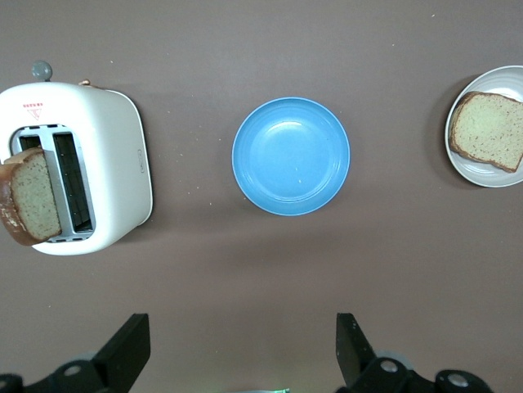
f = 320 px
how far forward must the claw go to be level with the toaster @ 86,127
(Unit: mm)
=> 233 millimetres
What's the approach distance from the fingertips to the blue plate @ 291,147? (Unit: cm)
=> 39.1 centimetres
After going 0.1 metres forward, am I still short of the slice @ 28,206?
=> yes
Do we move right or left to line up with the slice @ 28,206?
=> left
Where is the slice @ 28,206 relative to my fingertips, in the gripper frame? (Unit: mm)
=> 258 millimetres to the left; 38 millimetres up; 195 millimetres forward
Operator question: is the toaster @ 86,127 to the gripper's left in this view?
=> yes
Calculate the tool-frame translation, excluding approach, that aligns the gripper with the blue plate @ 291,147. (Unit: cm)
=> 5.6 centimetres to the right; 11.8 centimetres up
